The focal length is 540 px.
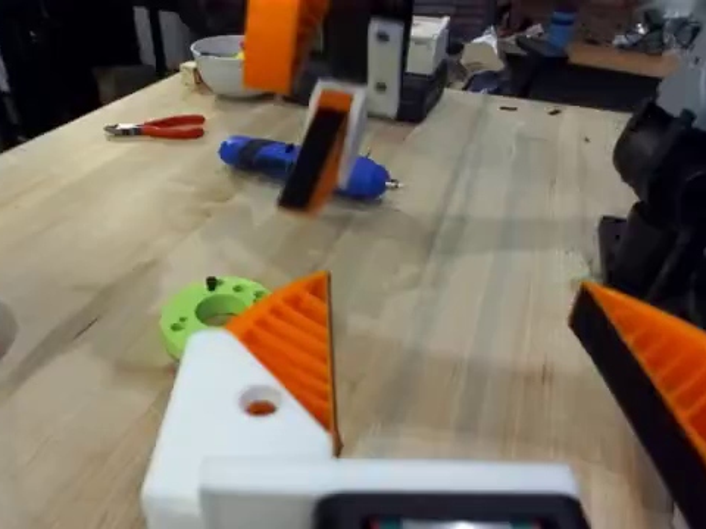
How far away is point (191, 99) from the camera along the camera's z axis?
839 millimetres

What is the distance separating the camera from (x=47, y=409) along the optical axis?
339 mm

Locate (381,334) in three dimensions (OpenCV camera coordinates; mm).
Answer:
(22, 55, 419)

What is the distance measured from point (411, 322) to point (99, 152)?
47.5cm

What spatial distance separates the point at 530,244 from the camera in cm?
53.7

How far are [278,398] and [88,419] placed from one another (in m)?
0.26

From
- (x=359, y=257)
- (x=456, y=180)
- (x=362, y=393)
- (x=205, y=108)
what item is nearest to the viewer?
(x=362, y=393)

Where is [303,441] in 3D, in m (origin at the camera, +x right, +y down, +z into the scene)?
(-0.011, 0.041, 0.123)

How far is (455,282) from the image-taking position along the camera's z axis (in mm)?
479

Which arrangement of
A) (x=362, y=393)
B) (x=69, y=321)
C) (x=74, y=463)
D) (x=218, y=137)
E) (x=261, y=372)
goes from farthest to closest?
1. (x=218, y=137)
2. (x=69, y=321)
3. (x=362, y=393)
4. (x=74, y=463)
5. (x=261, y=372)

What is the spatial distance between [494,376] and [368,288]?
0.428 ft

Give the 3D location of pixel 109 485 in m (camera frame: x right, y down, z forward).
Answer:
(-0.139, 0.127, 0.299)

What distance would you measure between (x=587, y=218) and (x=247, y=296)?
0.38m

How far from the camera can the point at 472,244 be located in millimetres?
531

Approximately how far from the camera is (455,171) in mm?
670

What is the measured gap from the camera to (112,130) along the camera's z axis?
27.73 inches

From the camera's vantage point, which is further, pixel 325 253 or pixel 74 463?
pixel 325 253

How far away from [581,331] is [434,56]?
2.214 feet

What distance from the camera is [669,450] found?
0.576 ft

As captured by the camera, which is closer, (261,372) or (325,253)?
(261,372)

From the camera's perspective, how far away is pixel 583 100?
1545mm

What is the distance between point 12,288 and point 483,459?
1.286 ft

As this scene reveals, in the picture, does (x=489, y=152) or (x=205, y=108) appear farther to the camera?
(x=205, y=108)
